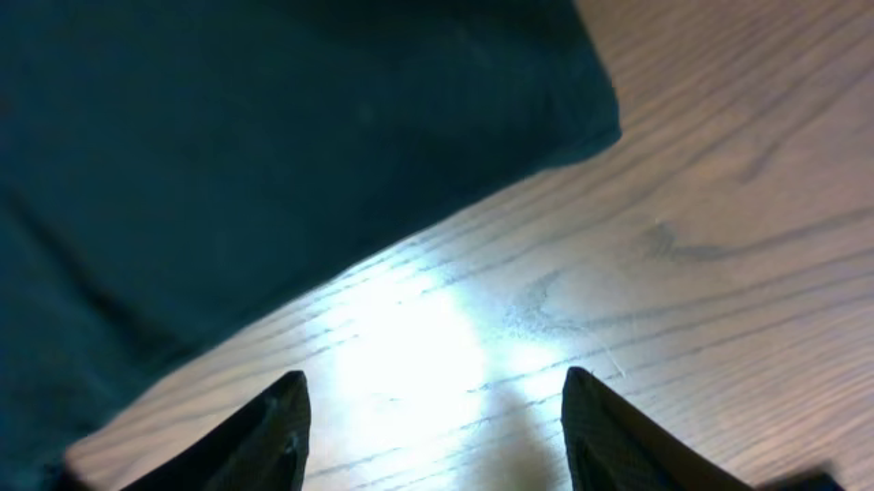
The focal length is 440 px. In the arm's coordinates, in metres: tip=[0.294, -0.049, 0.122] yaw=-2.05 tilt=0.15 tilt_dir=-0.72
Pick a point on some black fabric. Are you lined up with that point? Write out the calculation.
Black fabric: at (273, 137)
Where the gripper would land: (424, 238)
Offset right in the picture ≈ -0.070 m
Offset up in the picture ≈ 0.050 m
Picture right, in the arm's axes = (cos(yaw), sin(yaw)) = (cos(-2.05), sin(-2.05)) = (-0.461, -0.887)
Picture up, in the arm's axes = (-sin(yaw), cos(yaw)) = (0.887, -0.461)
Move = offset right · picture right + offset up · picture up = -0.070 · (-0.461, -0.887) + 0.050 · (0.887, -0.461) = (0.077, 0.039) m
Goal = tip + move = (0.294, -0.049) + (0.077, 0.039) = (0.371, -0.010) m
Length of the move = √(0.077² + 0.039²) = 0.086 m
Lined up (within 0.02 m)? 0.086 ≥ 0.02, so no
